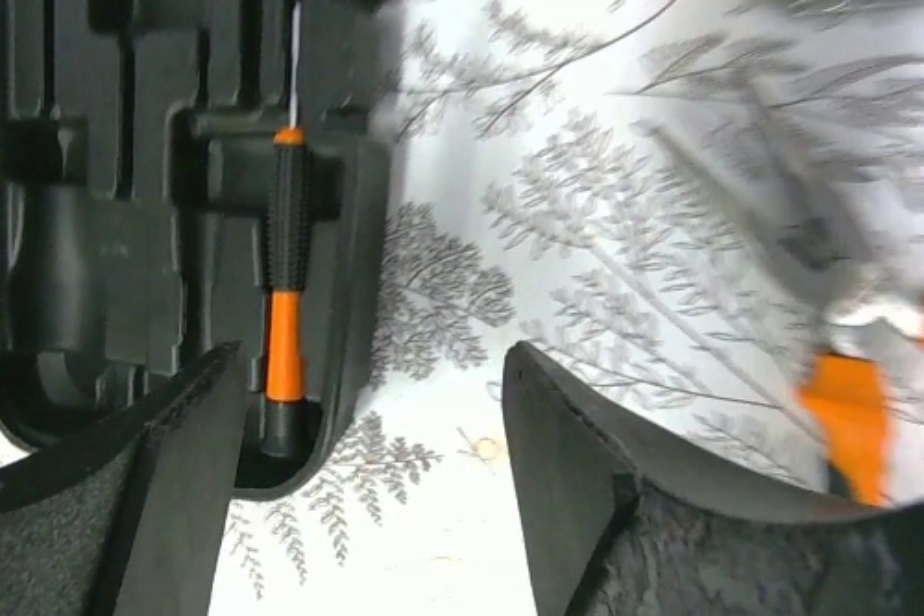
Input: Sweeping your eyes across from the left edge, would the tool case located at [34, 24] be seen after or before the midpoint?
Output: before
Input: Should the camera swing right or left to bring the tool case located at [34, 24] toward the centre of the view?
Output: left
